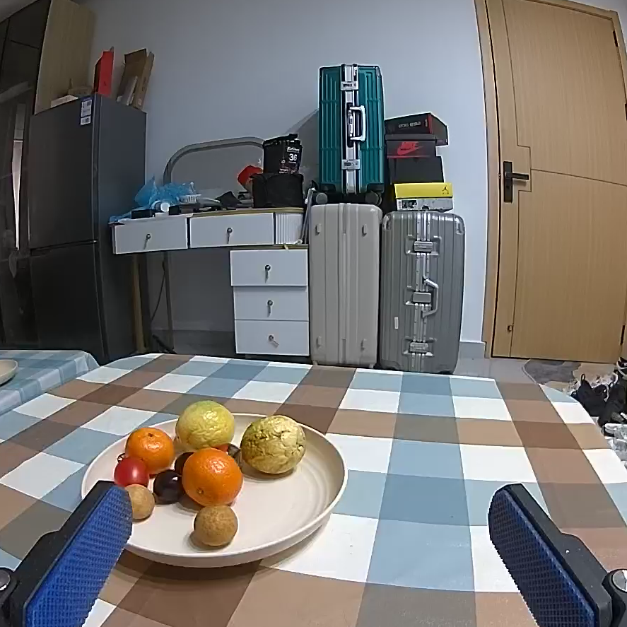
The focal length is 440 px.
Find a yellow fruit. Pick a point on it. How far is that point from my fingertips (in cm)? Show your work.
Where the fingertips would meet: at (314, 487), depth ≈ 12.9 cm
Yellow fruit: at (206, 423), depth ≈ 35.5 cm
Forward = object depth - fingertip depth = 35.5 - 12.9 = 22.6 cm
Right of the fingertips ≈ -8.8 cm
Down from the fingertips ≈ 1.0 cm
Straight-line distance = √(forward² + right² + down²) = √(22.6² + (-8.8)² + 1.0²) = 24.3 cm
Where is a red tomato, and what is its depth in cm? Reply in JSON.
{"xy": [131, 471], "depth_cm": 30.3}
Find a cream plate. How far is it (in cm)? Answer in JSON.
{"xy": [280, 512], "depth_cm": 29.7}
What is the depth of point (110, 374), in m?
0.611
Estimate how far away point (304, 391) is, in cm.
54.5
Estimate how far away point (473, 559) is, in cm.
24.5
